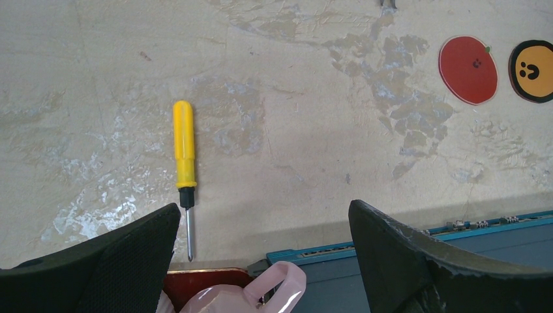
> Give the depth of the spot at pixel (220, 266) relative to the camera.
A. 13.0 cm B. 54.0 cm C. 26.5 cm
C
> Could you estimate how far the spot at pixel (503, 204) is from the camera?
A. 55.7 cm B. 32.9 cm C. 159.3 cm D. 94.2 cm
B
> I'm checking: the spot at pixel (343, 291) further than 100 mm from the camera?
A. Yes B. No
A
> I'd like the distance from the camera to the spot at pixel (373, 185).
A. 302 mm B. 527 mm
A
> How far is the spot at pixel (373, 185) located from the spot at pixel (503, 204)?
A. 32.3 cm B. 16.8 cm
B
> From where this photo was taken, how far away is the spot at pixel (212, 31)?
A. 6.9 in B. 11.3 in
B
